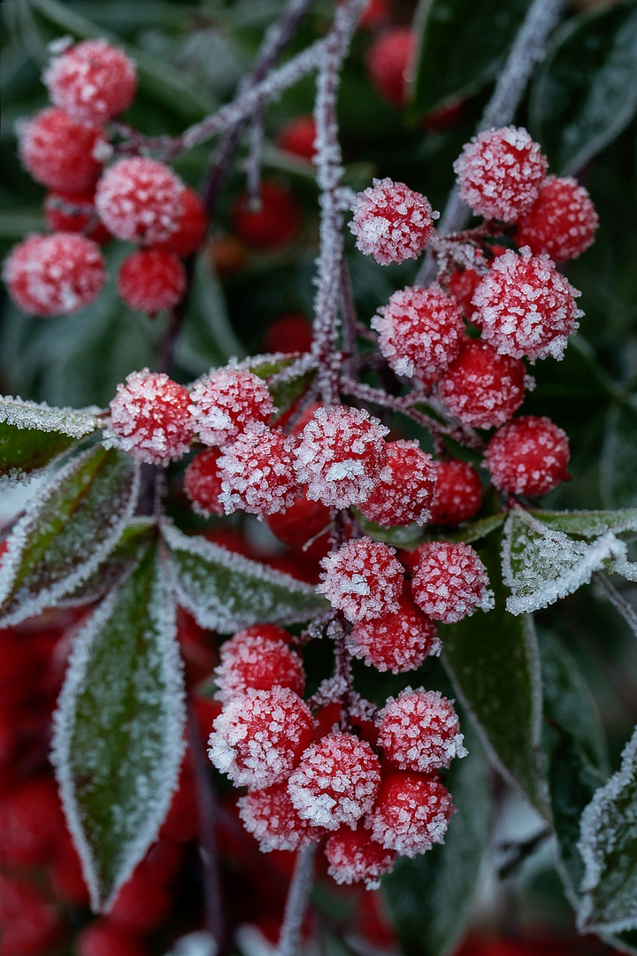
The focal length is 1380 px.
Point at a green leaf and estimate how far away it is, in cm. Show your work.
Pixel: (121, 728)
Endpoints: (101, 909), (150, 548)
Apparent span = √((150 - 101)² + (909 - 548)²) = 364 px
Real span ≈ 3.0 cm
Distance = focal length × real span / apparent span = 1380 × 3.0 / 364 = 11.4 cm
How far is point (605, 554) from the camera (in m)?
0.089
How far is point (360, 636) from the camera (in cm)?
9.6
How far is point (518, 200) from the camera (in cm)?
10.0
